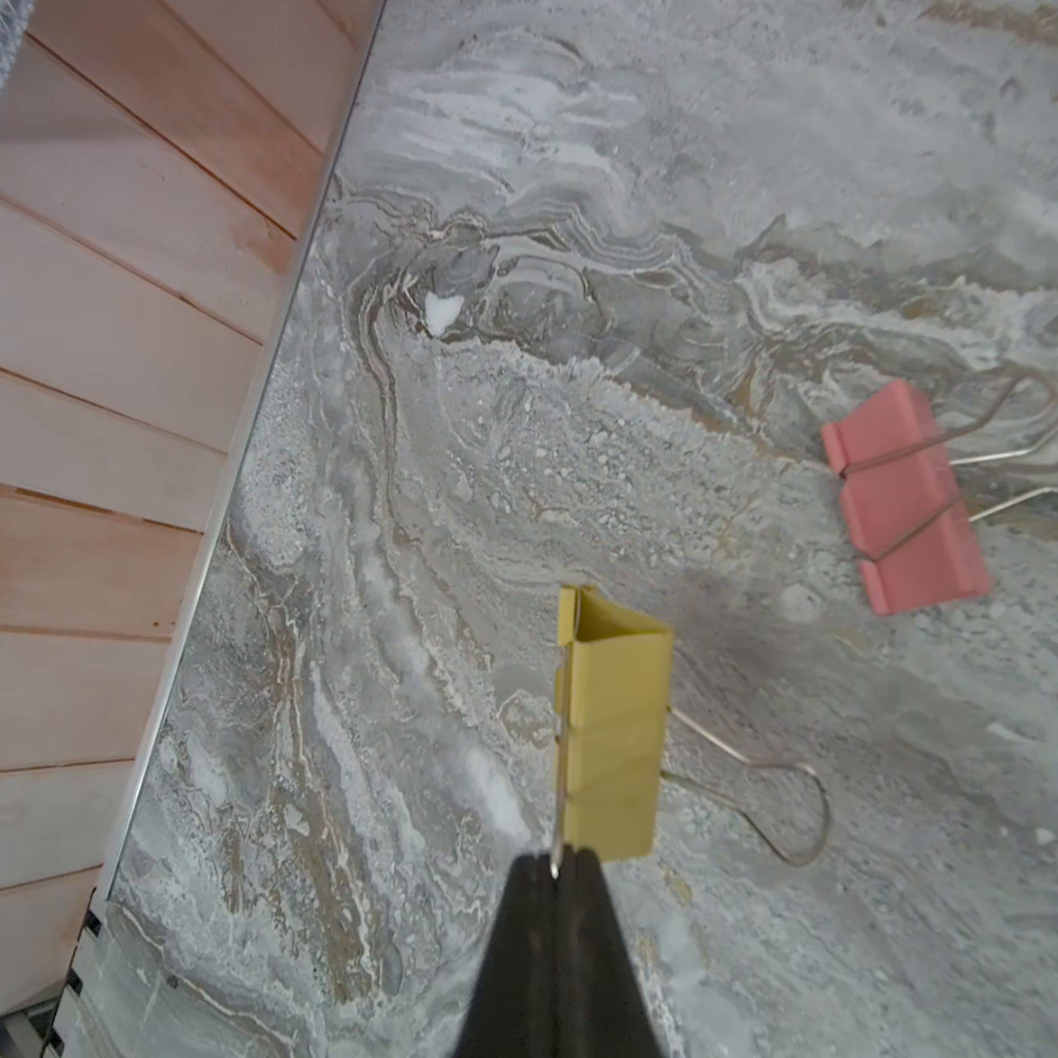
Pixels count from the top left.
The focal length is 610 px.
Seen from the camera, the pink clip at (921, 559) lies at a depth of 14.5 centimetres.
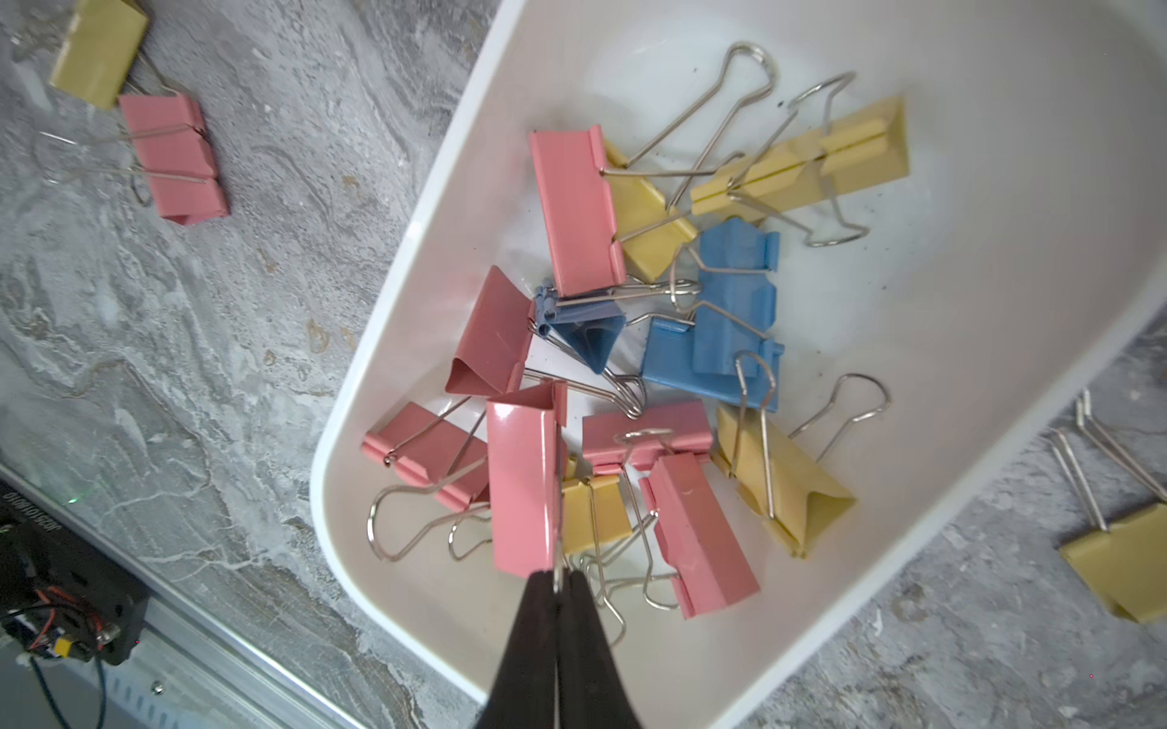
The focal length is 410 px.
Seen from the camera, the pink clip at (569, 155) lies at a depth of 13.2 centimetres.
